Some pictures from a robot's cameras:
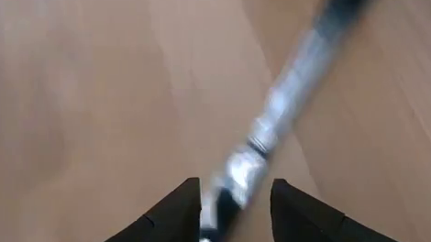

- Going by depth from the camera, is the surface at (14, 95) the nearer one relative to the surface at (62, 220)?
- No.
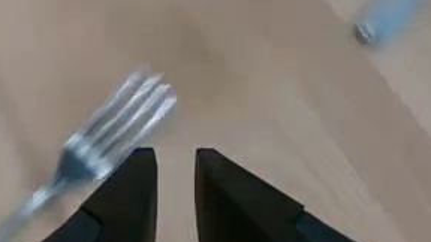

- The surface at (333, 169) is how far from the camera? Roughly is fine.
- From the viewpoint of this photo, the surface at (333, 169) is 27 cm away.
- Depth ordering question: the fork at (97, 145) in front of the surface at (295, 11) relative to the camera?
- Yes.
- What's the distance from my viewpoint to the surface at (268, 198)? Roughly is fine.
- Looking through the camera, the surface at (268, 198) is about 8 cm away.
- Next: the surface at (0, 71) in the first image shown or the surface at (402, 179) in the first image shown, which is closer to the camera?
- Depth-wise, of the surface at (0, 71) in the first image shown and the surface at (402, 179) in the first image shown, the nearer is the surface at (402, 179) in the first image shown.
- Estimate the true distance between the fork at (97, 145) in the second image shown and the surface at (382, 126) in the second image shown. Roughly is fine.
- The real-world distance between the fork at (97, 145) in the second image shown and the surface at (382, 126) in the second image shown is approximately 15 cm.
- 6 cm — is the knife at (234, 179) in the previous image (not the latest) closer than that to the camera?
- No.
